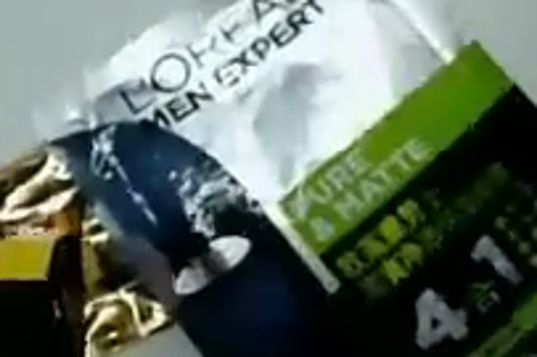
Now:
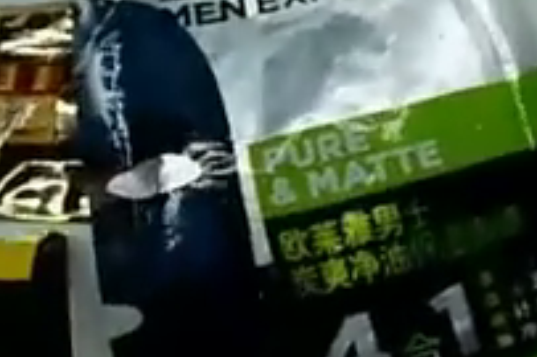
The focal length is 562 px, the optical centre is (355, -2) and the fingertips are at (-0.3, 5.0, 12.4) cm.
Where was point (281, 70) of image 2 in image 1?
[268, 130]
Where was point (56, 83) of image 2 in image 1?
[75, 222]
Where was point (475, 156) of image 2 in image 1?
[452, 136]
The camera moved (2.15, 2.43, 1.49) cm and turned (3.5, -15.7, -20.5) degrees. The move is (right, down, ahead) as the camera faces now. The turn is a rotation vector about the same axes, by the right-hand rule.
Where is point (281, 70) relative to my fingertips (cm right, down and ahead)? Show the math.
Same point in image 1: (268, 130)
Lens distortion: small
Corrected for the turn = (268, 130) rotated by (-3.5, 15.7, 20.5) degrees = (373, 152)
Shift in x = 373 - 281 = 92 px
Pixels from centre = 373 - 355 = 18 px
Depth = (focal length · move right - pixels from centre · move ahead) / shift = (562 · 2.15 - 18 · 1.49) / 92 = (1208.3 - 26.82) / 92 = 1181.48 / 92 = 12.8 cm
Right of the camera = (x - centre x) · depth / focal length = (281 - 355) · 12.8 / 562 = -1.7 cm
Down from the camera = (y - centre y) · depth / focal length = (70 - (-2)) · 12.8 / 562 = 1.6 cm
Offset = (right, down, depth) - fingertips = (-1.7, 1.6, 12.8) - (-0.3, 5.0, 12.4) = (-1.4, -3.4, 0.4) cm
If I closed now, would that point be between the fingertips? no
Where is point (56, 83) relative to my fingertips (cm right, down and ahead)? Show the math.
Same point in image 1: (75, 222)
Lens distortion: too large to triangulate
Estimated depth ≈ 13.4 cm
Right of the camera ≈ -8.0 cm
Down from the camera ≈ 2.3 cm
Offset = (right, down, depth) - fingertips = (-8.0, 2.3, 13.4) - (-0.3, 5.0, 12.4) = (-7.7, -2.7, 1.0) cm
If I closed now, would that point be between the fingertips? no
